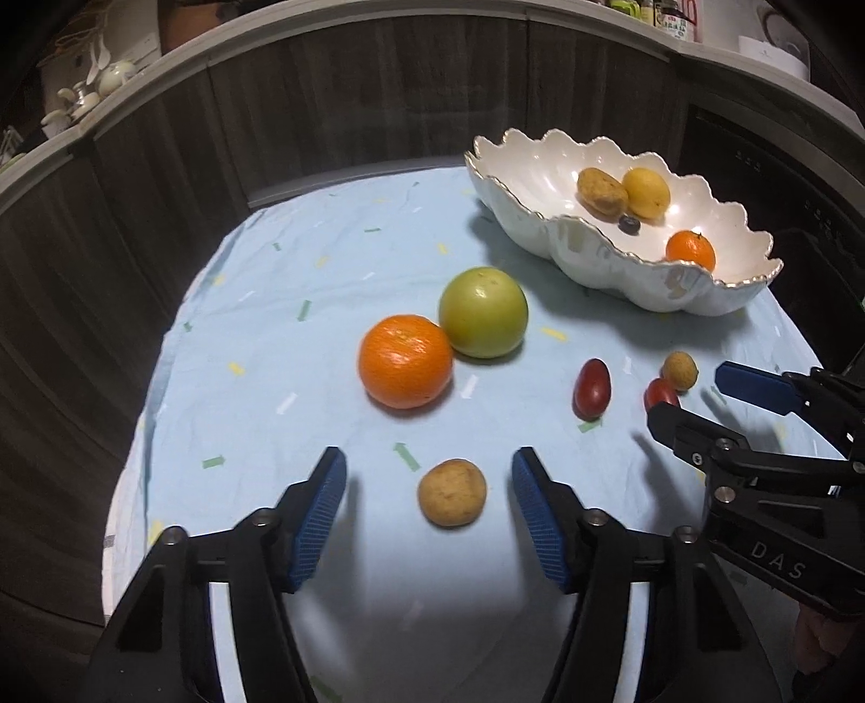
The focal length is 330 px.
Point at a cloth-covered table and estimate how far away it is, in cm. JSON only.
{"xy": [260, 303], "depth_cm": 21.5}
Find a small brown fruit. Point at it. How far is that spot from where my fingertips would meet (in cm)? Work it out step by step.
Where the fingertips would meet: at (427, 454), depth ≈ 13.1 cm
Small brown fruit: at (452, 492), depth ≈ 11.2 cm
Ahead = object depth - fingertip depth = 11.2 - 13.1 = -1.9 cm
Right of the fingertips ≈ 0.9 cm
Down from the fingertips ≈ 0.9 cm
Straight-line distance = √(ahead² + right² + down²) = √((-1.9)² + 0.9² + 0.9²) = 2.3 cm
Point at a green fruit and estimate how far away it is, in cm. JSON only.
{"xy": [483, 312], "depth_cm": 15.3}
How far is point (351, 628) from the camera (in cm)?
9.6
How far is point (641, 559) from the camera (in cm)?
6.0
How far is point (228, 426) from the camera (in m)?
0.153
